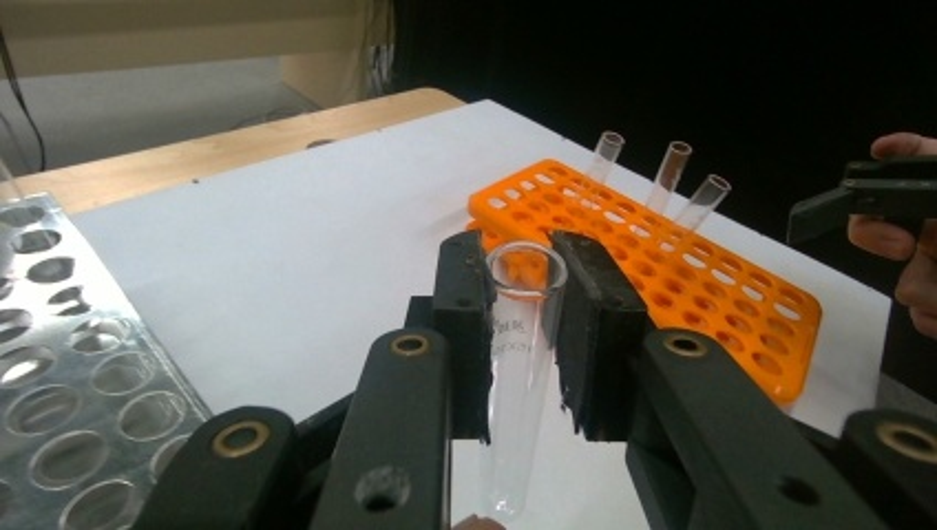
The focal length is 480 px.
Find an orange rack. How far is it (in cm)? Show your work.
Pixel: (710, 294)
Edges: (489, 186), (809, 356)
Span in pixels = sqrt((809 - 489)^2 + (356 - 186)^2) = 362 px
Actual span ≈ 24.3 cm
Depth = focal length * actual span / span in pixels = 480 * 24.3 / 362 = 32.2 cm
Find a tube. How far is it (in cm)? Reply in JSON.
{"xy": [524, 266], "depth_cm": 9.9}
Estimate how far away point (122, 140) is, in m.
1.63
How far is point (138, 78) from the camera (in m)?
2.00
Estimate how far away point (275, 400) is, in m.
0.26
